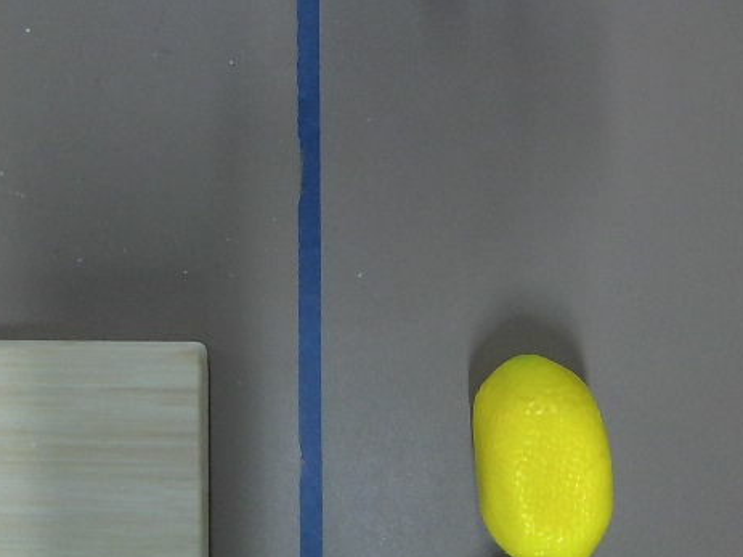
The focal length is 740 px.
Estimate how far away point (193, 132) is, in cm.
32.8
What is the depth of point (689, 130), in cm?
32.4
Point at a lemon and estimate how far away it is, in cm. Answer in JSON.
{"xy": [544, 471], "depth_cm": 28.0}
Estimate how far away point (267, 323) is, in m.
0.327
